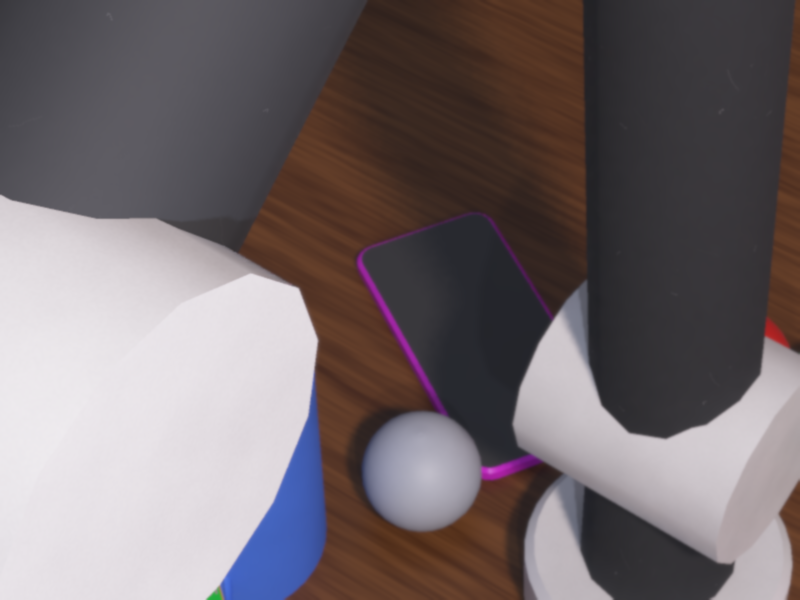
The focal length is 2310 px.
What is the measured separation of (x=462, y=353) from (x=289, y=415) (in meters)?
0.658

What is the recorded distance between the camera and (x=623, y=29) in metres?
0.711

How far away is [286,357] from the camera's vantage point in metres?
0.437

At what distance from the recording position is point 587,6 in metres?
0.729

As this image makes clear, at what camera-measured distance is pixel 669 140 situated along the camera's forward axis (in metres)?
0.741

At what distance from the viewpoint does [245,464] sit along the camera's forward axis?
44.4cm

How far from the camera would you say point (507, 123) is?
3.992 feet

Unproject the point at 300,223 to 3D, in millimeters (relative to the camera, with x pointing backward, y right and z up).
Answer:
(-1174, -51, 39)

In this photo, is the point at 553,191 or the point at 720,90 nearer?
the point at 720,90

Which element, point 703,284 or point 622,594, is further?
point 622,594

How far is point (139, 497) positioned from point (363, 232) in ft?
2.486

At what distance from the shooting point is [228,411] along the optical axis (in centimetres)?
42.8

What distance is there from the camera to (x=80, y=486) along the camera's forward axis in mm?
395

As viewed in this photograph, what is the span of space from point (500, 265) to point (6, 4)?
72.8 centimetres

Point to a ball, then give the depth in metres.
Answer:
(421, 471), 1.012 metres

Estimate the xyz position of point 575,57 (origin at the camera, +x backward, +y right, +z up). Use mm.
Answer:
(-1248, 95, 131)
